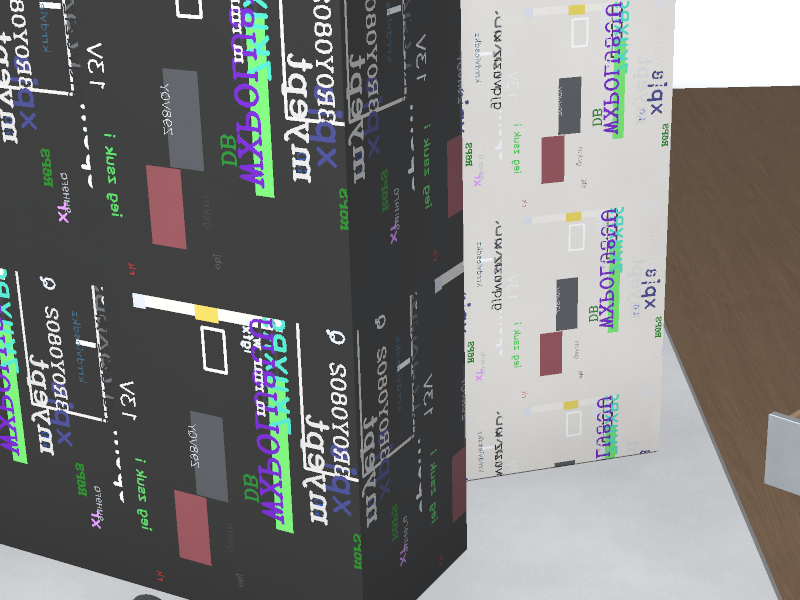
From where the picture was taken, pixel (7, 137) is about 38.1 cm away.
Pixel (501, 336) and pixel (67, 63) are 15.4 cm apart.
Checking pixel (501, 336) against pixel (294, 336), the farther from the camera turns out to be pixel (501, 336).
